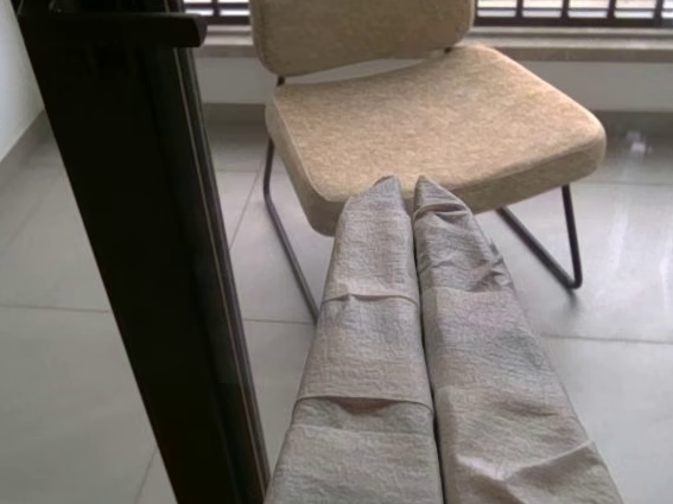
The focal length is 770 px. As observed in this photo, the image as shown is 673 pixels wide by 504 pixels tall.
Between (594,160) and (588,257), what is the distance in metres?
0.357

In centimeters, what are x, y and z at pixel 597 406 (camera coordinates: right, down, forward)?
(49.4, 29.5, 144.7)

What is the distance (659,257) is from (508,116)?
0.512m

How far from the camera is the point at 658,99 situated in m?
2.035

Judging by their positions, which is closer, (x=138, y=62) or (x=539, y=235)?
(x=138, y=62)

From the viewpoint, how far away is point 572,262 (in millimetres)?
1657

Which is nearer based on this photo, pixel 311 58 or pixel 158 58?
pixel 158 58

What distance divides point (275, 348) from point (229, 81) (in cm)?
90.9

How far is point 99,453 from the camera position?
1411 millimetres

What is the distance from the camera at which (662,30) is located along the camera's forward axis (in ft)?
6.559

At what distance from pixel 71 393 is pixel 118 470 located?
207 millimetres

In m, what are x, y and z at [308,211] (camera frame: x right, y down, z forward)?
(-0.050, -0.068, 1.398)

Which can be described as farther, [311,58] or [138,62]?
[311,58]

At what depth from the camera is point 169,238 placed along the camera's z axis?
0.616m

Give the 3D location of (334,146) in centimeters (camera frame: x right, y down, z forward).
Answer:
(-0.3, -19.7, 148.2)

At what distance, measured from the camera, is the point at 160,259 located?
2.068ft

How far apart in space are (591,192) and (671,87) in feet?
1.250

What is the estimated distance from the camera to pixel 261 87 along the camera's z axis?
216.9cm

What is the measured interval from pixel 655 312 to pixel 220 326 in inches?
46.79

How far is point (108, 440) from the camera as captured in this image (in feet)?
4.704

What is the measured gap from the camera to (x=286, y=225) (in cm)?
189.0
